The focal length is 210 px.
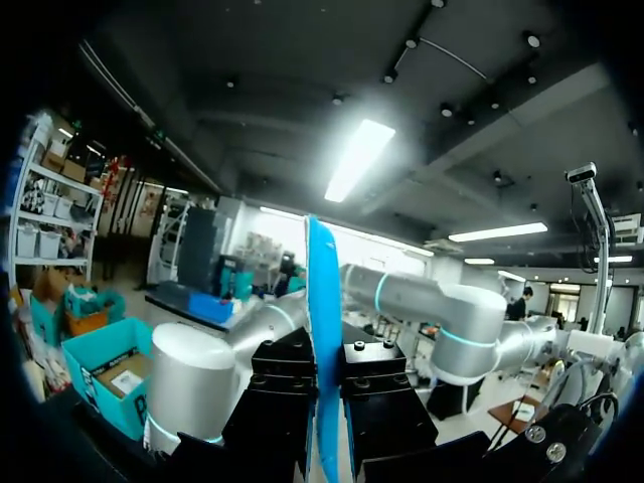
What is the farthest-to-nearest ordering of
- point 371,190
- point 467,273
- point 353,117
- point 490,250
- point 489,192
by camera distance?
1. point 467,273
2. point 490,250
3. point 371,190
4. point 489,192
5. point 353,117

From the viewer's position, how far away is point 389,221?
4799 millimetres

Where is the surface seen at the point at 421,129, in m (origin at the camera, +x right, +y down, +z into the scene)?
(1.044, -1.333, 1.968)

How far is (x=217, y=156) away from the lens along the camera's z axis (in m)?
3.511

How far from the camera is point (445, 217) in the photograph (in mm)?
3811

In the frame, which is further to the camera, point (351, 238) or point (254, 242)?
point (351, 238)

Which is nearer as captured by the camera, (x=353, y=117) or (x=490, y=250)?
(x=353, y=117)

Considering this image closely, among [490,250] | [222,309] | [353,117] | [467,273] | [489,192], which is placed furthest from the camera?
[467,273]

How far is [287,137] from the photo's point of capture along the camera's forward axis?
2.774 m

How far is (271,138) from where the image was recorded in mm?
2890

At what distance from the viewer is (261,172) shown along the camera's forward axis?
13.557 ft

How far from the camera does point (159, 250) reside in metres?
3.174

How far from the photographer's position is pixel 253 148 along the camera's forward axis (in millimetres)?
3271

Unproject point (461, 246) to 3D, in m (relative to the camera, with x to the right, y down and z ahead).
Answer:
(3.238, -0.038, 4.470)

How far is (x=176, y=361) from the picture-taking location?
128mm

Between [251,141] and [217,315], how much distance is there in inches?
114.03

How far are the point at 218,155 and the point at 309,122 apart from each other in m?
2.222

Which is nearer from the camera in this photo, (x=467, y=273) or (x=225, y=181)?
(x=225, y=181)

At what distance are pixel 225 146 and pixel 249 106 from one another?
1.368 m

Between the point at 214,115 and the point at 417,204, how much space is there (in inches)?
150.71

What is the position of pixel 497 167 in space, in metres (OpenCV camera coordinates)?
(2.230, -1.056, 1.995)

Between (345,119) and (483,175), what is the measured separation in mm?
2054

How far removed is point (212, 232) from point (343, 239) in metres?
3.663
